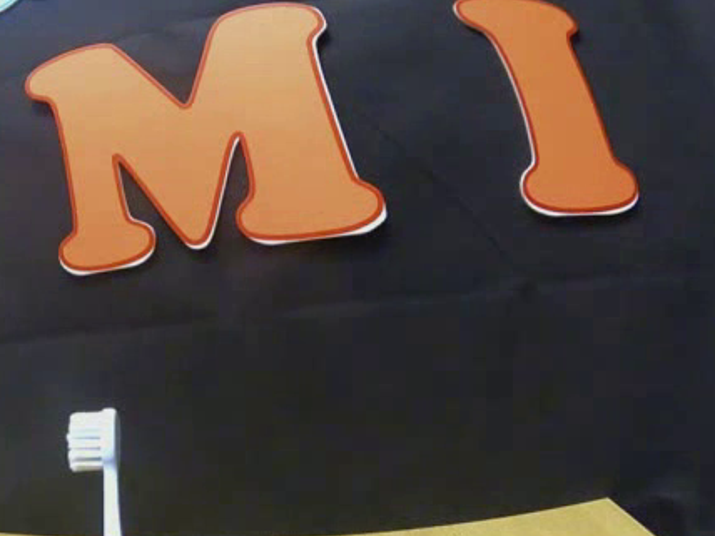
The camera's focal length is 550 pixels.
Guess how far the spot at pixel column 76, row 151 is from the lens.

Roughly 52.5 centimeters

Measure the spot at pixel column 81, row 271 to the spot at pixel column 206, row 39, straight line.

Roughly 33.2 centimeters

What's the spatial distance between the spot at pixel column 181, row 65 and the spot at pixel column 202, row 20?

Roughly 7.2 centimeters

